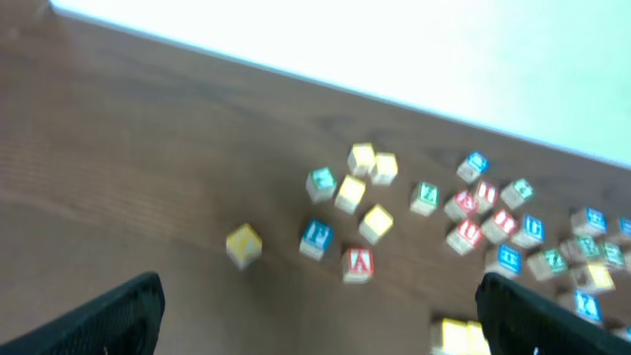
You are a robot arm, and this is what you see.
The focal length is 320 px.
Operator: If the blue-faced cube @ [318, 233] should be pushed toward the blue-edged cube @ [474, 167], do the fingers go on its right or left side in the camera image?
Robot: left
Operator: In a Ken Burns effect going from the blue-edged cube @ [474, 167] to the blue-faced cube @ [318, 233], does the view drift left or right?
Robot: left
